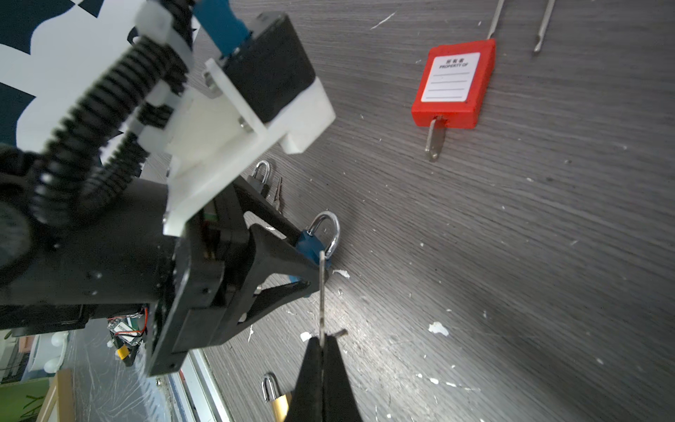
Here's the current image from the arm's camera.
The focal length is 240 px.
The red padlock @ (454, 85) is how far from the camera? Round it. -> Roughly 6 in from the viewpoint.
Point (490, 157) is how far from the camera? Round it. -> Roughly 6 in from the viewpoint.
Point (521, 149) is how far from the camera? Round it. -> Roughly 6 in from the viewpoint.
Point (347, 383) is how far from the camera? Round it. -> Roughly 3 in from the viewpoint.
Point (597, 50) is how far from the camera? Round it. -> Roughly 5 in from the viewpoint.
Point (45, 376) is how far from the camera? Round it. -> Roughly 21 in from the viewpoint.
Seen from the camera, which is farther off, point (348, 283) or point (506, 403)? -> That would be point (348, 283).
